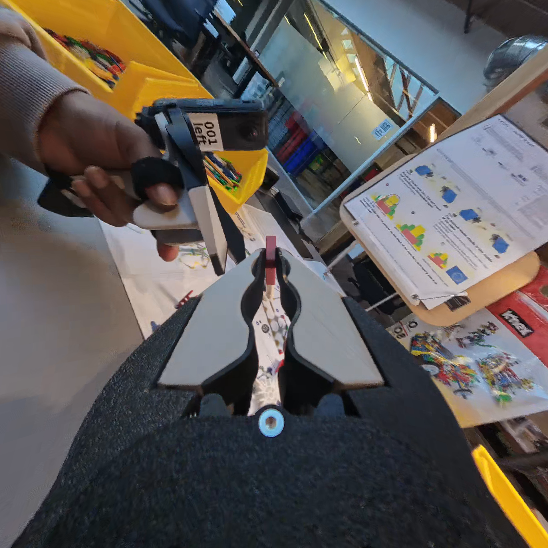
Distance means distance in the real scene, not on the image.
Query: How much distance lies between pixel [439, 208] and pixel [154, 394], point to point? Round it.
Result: 59 cm
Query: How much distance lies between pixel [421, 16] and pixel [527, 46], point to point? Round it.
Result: 211 cm
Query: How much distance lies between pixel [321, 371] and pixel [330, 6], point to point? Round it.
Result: 624 cm
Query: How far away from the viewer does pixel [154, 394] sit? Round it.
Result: 6 cm
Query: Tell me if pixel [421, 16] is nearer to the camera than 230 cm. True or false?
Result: false
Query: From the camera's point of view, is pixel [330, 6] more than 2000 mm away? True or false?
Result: true
